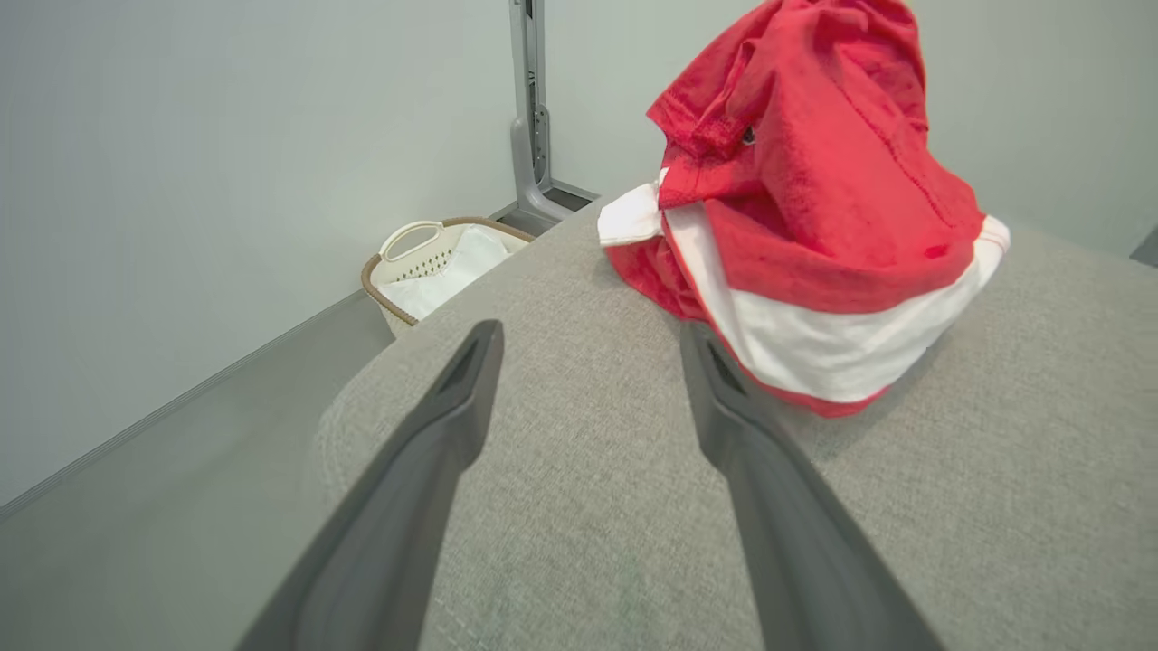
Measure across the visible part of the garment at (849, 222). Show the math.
Actual size ~ 17.2 cm
Opposite edges: (686, 69), (953, 319)
Apparent size = sqrt((953 - 686)**2 + (319 - 69)**2) = 366 px
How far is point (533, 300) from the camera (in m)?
0.269
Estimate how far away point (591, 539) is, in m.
0.175
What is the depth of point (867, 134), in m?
0.181
